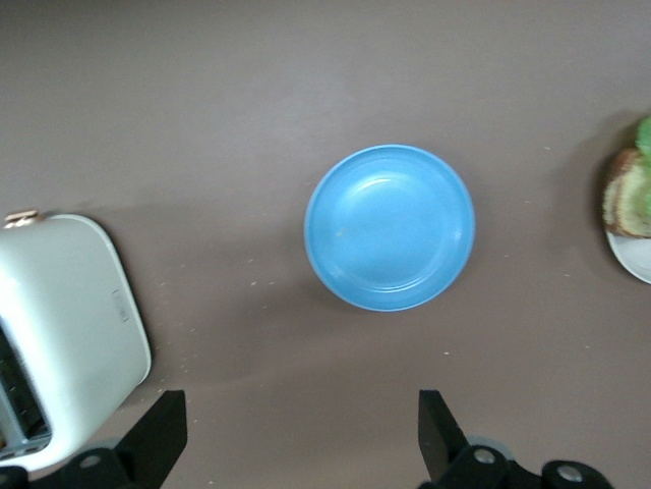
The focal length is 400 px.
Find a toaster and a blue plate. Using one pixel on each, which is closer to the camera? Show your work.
Toaster: pixel (75, 356), depth ≈ 36.5 cm
Blue plate: pixel (390, 218), depth ≈ 47.5 cm
Comparison: 36.5 < 47.5
Closer to the camera: toaster
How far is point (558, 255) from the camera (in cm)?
49.8
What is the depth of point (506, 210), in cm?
48.5
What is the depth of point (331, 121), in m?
0.459
